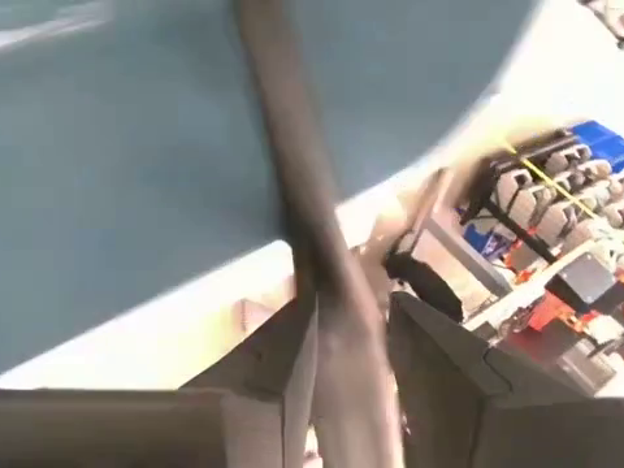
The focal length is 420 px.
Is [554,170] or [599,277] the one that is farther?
[554,170]

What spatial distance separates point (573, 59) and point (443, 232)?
1.162 metres

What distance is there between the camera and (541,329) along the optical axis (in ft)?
7.675

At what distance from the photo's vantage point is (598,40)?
2.222 m

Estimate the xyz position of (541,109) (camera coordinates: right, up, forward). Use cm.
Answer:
(132.9, 71.9, 239.8)

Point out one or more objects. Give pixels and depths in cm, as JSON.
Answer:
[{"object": "dark handle", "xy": [299, 195], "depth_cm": 12.7}]

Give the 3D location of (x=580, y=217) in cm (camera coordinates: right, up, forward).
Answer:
(148.6, 9.0, 228.3)

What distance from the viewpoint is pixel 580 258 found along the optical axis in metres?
2.080

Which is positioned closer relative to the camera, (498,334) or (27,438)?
(27,438)

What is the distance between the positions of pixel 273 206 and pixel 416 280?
2.515 meters

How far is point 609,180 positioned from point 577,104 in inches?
20.23

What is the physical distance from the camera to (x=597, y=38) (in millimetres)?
2211

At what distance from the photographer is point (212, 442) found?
0.114ft

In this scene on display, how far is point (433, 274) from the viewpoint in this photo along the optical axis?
2575 millimetres

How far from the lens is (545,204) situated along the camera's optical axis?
93.00 inches

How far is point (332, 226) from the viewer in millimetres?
126

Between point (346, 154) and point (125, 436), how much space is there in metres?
0.104

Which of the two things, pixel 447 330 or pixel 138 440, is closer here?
pixel 138 440
